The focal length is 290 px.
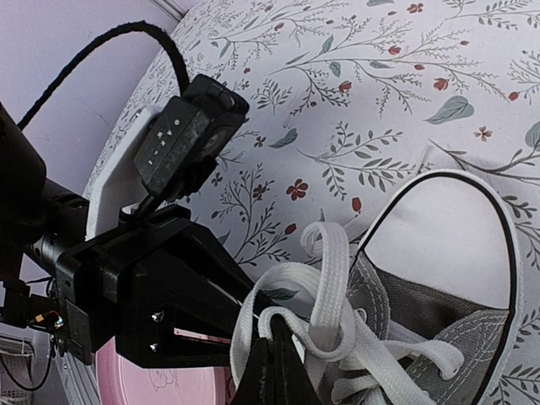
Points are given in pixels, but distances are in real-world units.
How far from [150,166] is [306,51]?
8.74 inches

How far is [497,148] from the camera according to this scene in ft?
0.422

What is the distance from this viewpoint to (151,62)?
671mm

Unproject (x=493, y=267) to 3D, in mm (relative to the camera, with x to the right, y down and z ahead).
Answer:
(83, 25, 84)

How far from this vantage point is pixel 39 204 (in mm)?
127

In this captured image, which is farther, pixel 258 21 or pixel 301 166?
pixel 258 21

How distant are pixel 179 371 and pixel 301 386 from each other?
188mm

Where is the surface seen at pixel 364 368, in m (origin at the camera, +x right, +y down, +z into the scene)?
(0.033, 0.058, 0.085)

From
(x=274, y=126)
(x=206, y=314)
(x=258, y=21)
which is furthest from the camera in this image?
(x=258, y=21)

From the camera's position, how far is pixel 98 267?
0.102 meters

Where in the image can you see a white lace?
[329,279]

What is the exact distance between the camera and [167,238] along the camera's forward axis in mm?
134

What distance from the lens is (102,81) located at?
592 millimetres

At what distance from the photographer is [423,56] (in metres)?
0.178

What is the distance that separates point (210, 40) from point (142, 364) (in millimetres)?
468

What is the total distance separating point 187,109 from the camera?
0.098 m

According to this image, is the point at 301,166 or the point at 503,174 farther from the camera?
the point at 301,166

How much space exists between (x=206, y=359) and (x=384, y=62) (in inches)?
9.27
